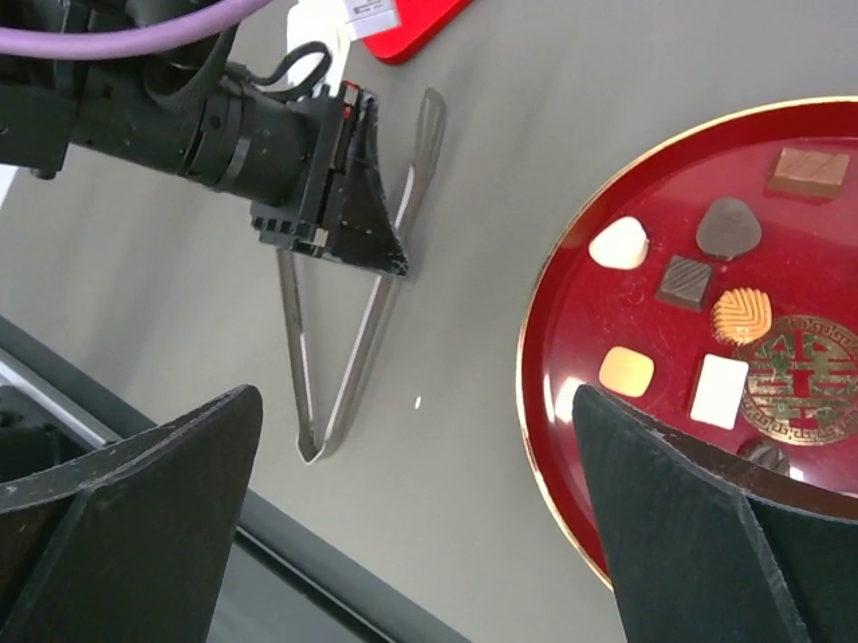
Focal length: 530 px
If the round red plate near (591, 308) were shoved to the left across the picture, would it head toward the edge or the middle? The middle.
Were the round gold emblem dragged directly away from the gripper, would it drift left or right in this view? Right.
Hit the round red plate near (591, 308) sideways toward the nearest side edge of the frame. Which way is that, right or left? Right.
